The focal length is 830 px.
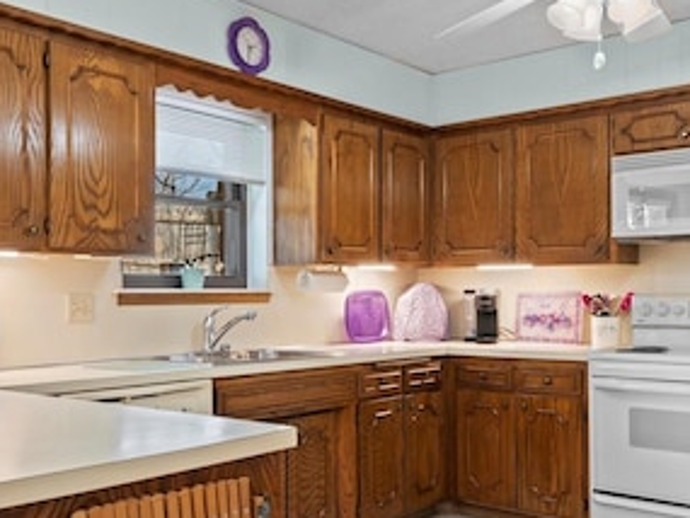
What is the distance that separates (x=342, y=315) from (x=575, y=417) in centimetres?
140

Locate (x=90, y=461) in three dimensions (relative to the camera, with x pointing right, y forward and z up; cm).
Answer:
(-39, 126, -31)

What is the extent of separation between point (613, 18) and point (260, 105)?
1785 mm

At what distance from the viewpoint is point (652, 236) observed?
406 cm

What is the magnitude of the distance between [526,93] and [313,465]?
2324 millimetres

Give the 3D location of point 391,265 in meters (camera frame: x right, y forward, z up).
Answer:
(0.26, 4.71, -0.04)

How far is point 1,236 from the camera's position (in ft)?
9.26

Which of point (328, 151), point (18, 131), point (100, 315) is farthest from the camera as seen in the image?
point (328, 151)

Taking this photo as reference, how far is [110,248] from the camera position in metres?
3.17

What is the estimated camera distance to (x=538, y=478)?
410 cm

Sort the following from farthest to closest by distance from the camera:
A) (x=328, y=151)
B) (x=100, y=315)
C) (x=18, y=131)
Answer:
(x=328, y=151), (x=100, y=315), (x=18, y=131)

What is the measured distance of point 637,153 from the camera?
13.7 feet

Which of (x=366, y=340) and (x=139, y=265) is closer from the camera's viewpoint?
(x=139, y=265)

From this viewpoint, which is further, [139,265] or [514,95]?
[514,95]

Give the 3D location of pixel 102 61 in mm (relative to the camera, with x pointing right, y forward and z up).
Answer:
(-927, 3199, 750)

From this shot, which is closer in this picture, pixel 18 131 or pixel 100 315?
pixel 18 131

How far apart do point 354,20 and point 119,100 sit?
133cm

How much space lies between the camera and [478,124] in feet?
15.6

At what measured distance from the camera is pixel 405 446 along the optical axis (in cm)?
412

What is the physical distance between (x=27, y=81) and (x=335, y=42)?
1.81 m

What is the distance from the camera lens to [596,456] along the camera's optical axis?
389 centimetres

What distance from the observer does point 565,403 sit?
13.2 feet

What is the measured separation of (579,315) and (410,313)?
95cm
